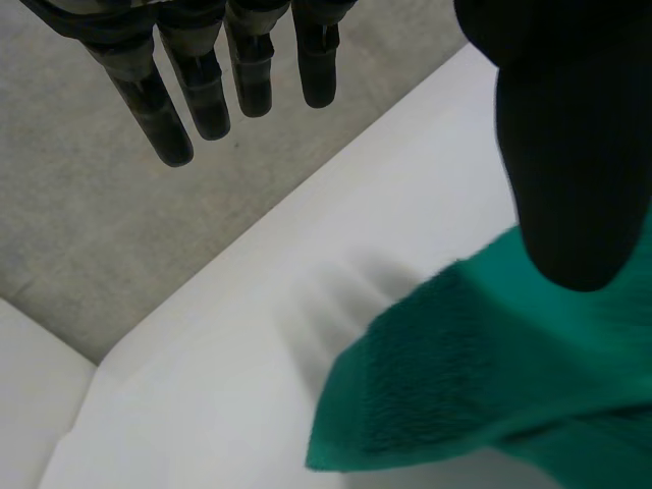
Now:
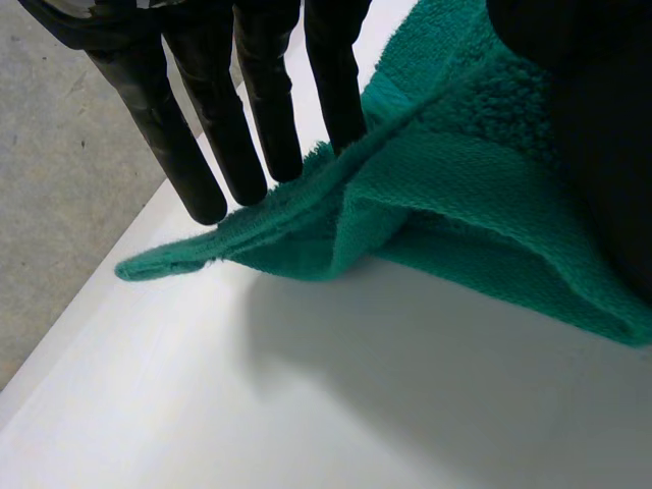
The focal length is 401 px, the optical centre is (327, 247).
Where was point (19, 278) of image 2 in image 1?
[162, 247]
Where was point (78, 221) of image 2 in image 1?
[217, 210]
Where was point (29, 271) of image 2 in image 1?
[170, 243]
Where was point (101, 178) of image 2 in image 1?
[243, 178]
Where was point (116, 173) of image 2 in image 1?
[256, 176]
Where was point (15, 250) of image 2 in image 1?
[165, 223]
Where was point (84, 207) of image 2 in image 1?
[224, 199]
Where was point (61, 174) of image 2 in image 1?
[214, 169]
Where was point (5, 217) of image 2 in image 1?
[164, 196]
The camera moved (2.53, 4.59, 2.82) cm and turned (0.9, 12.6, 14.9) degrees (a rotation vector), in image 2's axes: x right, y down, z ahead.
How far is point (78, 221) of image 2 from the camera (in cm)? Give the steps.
Same point in image 1: (217, 210)
Lens distortion: small
Without the rotation = (217, 210) rotated by (-0.9, -12.6, -14.9) degrees = (110, 258)
Shift in y = 258 - 221 = 37 px
Pixels from centre = 258 - 247 = 11 px
Depth = (focal length * move down - pixels from centre * move ahead) / shift = (401 * 4.59 - 11 * 2.82) / 37 = (1840.59 - 31.02) / 37 = 1809.57 / 37 = 48.9 cm
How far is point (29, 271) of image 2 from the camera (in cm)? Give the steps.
Same point in image 1: (170, 243)
Lens distortion: small
Without the rotation = (170, 243) rotated by (-0.9, -12.6, -14.9) degrees = (63, 307)
Shift in y = 307 - 271 = 36 px
Pixels from centre = 307 - 247 = 60 px
Depth = (focal length * move down - pixels from centre * move ahead) / shift = (401 * 4.59 - 60 * 2.82) / 36 = (1840.59 - 169.2) / 36 = 1671.39 / 36 = 46.4 cm
